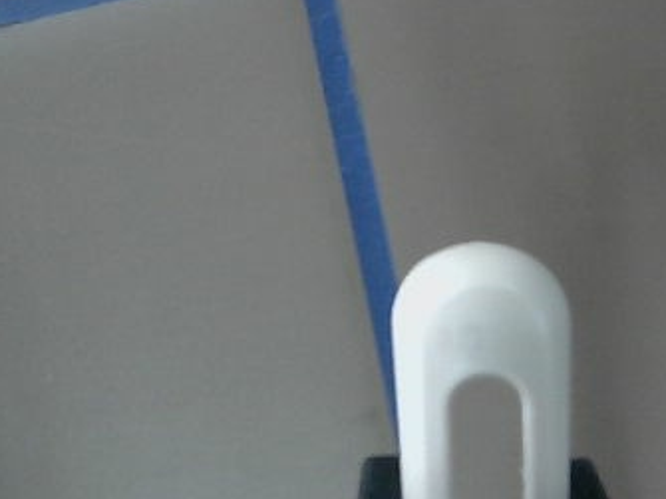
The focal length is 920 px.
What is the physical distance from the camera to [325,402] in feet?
0.916

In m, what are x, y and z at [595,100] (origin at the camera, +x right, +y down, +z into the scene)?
(0.080, -0.046, 0.275)

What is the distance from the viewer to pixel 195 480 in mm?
282

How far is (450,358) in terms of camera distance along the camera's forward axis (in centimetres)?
12.9

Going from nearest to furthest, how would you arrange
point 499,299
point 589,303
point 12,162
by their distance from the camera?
point 499,299, point 589,303, point 12,162

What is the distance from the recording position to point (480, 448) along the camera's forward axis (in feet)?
0.870

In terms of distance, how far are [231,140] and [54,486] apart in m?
0.116

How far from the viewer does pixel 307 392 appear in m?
0.280

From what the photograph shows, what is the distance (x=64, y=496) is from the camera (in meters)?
0.287

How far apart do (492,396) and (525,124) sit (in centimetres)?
8.2

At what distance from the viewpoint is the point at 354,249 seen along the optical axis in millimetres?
281

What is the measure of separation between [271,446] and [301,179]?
0.262 ft

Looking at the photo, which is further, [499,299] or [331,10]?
[331,10]

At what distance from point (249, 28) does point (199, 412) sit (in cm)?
11.8

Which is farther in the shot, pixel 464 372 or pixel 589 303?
pixel 589 303

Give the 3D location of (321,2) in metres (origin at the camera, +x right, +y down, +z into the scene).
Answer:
(-0.004, -0.077, 0.285)

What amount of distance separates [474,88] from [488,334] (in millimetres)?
165

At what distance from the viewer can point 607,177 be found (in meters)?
0.274

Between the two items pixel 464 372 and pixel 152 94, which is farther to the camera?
pixel 152 94

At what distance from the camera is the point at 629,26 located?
27.5 centimetres

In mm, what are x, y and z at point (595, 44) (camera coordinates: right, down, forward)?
(81, -63, 276)

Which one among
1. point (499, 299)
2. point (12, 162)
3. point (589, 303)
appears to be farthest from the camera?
point (12, 162)
